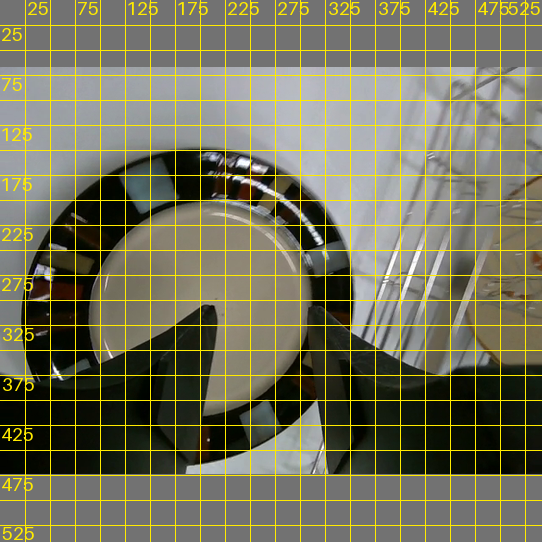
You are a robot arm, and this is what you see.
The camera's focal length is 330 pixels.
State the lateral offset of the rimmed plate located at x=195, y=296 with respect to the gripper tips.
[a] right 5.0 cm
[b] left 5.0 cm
b

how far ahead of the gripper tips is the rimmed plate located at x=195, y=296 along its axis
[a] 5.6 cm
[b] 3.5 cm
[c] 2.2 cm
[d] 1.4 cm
a

